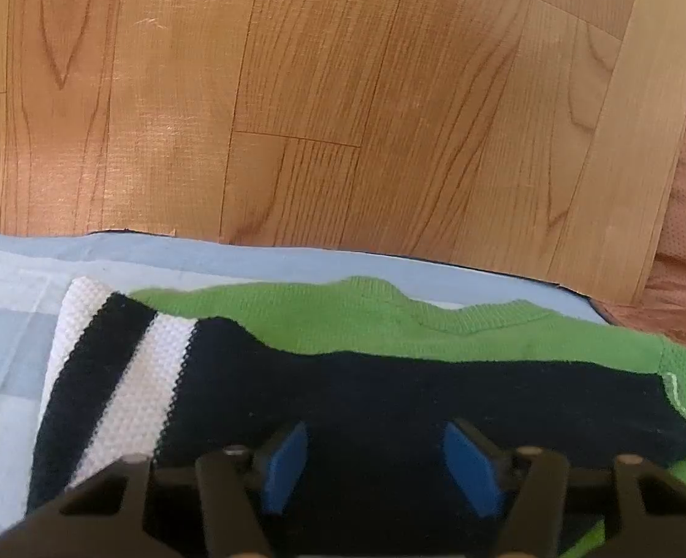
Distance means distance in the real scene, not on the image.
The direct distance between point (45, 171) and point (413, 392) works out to 26.7 centimetres.
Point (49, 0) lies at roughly 20.0 centimetres from the camera.
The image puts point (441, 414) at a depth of 16.8 centimetres.
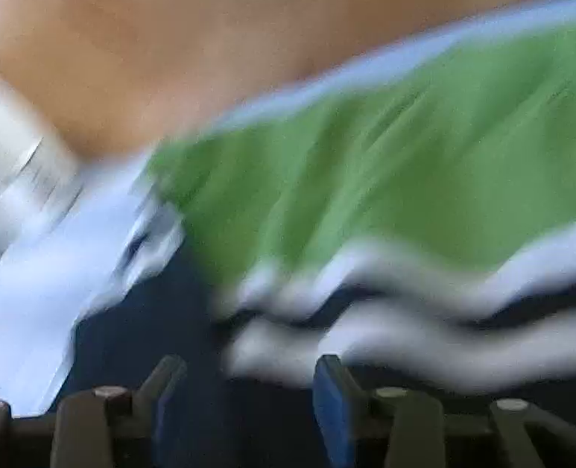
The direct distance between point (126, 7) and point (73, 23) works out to 8.1 centimetres.
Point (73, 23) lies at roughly 56.6 centimetres from the camera.
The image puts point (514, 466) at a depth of 6.8 centimetres.
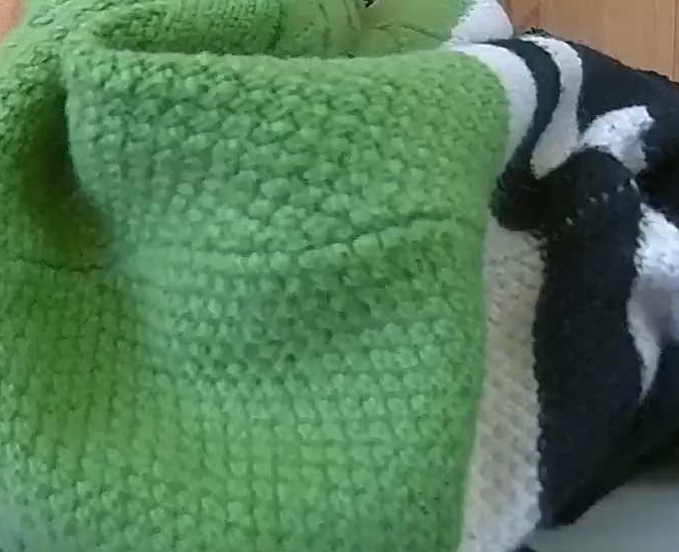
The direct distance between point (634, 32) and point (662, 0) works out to 3.0 centimetres.
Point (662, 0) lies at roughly 43.2 centimetres from the camera.
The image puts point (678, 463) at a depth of 18.4 centimetres.
